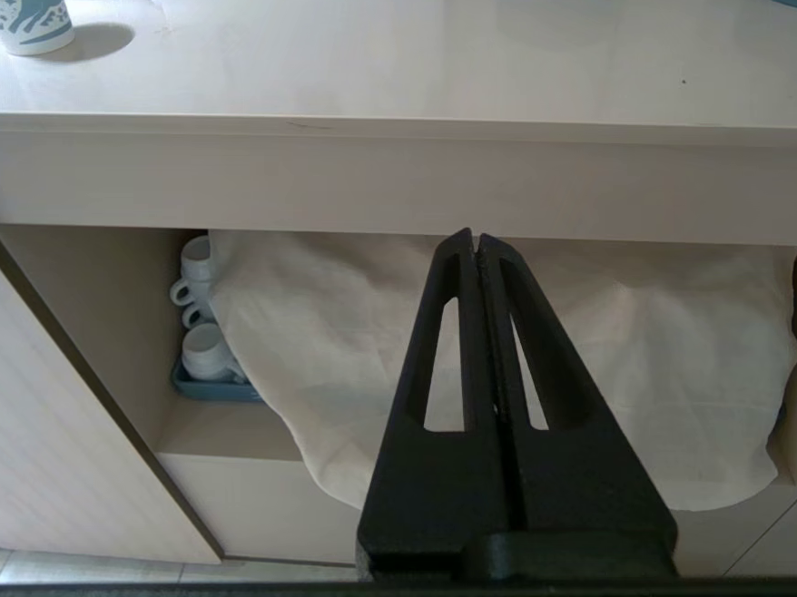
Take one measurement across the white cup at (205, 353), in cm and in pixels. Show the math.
Actual size ~ 7.7 cm
Edges: (192, 329), (220, 380)
Apparent size = sqrt((220 - 192)**2 + (380 - 329)**2) = 58 px
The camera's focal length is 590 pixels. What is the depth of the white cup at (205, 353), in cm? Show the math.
Depth = focal length * actual size / apparent size = 590 * 7.7 / 58 = 78.3 cm
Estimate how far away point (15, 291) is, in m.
0.52
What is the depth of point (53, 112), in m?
0.40
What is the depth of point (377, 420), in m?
0.75
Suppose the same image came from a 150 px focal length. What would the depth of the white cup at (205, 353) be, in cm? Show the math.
Depth = focal length * actual size / apparent size = 150 * 7.7 / 58 = 19.9 cm
